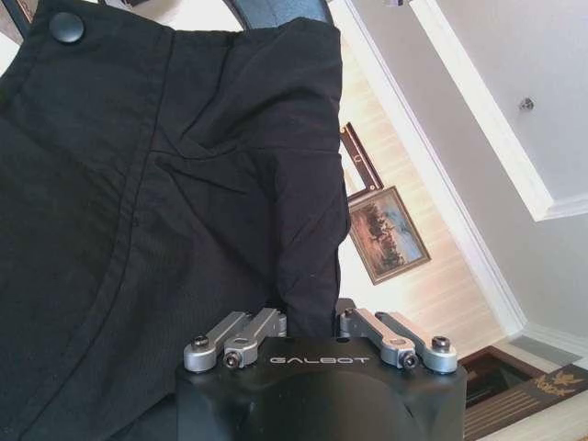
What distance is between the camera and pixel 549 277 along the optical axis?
8.857 feet

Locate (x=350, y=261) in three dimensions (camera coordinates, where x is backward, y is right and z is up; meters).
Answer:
(-3.607, 0.612, -0.384)

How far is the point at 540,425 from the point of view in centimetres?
208.9

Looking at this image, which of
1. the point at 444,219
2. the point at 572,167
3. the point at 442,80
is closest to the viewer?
the point at 572,167

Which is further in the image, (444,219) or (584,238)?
(444,219)

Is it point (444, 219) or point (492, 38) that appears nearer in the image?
point (492, 38)

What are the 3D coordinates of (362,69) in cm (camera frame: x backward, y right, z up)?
(-380.1, 77.6, 163.5)

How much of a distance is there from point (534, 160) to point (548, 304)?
1.248 meters

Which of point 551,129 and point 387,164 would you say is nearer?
point 551,129

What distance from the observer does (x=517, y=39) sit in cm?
213.0

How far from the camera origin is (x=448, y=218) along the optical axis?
3.569 meters

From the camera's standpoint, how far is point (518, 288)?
324.0cm

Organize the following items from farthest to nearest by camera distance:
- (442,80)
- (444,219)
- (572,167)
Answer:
(444,219) > (442,80) > (572,167)

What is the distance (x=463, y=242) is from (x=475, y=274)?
331mm

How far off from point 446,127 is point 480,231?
1071 millimetres

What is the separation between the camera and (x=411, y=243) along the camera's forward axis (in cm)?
356.1

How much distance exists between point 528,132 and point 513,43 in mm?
588

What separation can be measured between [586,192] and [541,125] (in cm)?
49.0

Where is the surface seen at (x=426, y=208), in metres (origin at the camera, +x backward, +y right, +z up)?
(-3.598, 1.377, 0.151)

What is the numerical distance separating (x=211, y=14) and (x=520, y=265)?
4.042 metres

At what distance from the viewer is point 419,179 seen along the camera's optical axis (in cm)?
363.3

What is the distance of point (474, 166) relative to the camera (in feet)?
9.853

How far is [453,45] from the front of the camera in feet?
8.786
